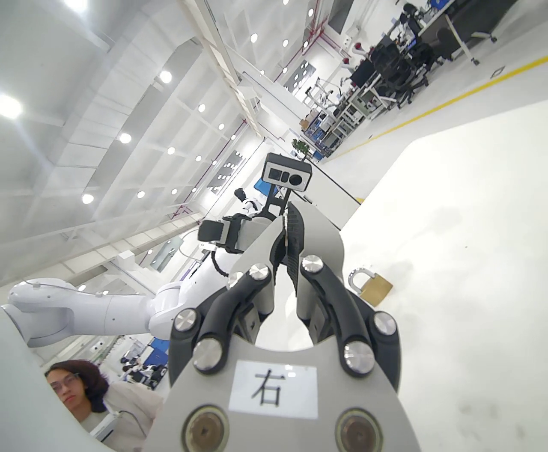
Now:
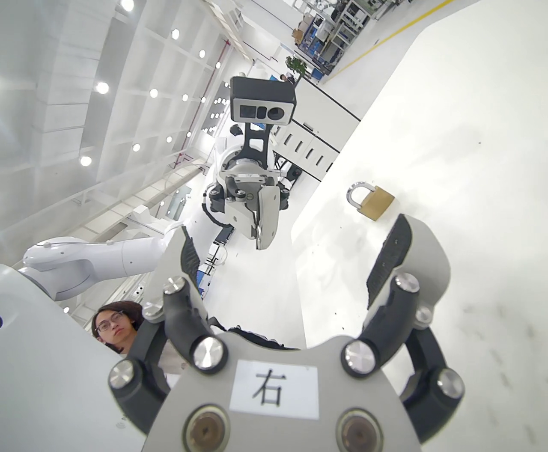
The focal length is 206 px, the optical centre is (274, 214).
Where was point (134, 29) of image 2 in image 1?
[167, 97]
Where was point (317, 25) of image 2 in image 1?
[321, 119]
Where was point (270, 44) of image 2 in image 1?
[280, 127]
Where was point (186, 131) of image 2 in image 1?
[192, 187]
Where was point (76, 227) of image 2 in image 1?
[54, 263]
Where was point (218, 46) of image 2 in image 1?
[236, 122]
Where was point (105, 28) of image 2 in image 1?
[141, 92]
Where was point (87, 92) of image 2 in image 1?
[109, 139]
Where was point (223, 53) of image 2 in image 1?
[239, 128]
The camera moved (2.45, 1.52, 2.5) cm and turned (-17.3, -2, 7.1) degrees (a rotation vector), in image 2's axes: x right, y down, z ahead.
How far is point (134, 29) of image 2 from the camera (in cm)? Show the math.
In image 1: (167, 97)
Lens distortion: too large to triangulate
Estimated depth ≈ 284.6 cm
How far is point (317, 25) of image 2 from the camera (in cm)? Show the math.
In image 1: (321, 119)
Lens distortion: too large to triangulate
Estimated depth ≈ 430.2 cm
